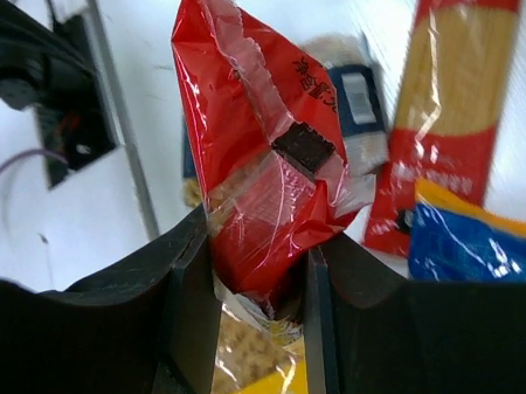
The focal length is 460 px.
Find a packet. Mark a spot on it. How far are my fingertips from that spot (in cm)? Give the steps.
Where the fingertips would meet: at (263, 200), depth ≈ 14.9 cm
Packet: at (459, 57), depth ≈ 37.4 cm
Ahead = object depth − fingertip depth = 37.4 − 14.9 = 22.5 cm
Right of the fingertips ≈ 15.2 cm
Down from the fingertips ≈ -8.8 cm
Distance = √(ahead² + right² + down²) = √(22.5² + 15.2² + (-8.8)²) = 28.5 cm
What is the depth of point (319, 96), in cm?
11.4
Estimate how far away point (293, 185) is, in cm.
10.3
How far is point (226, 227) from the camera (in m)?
0.105
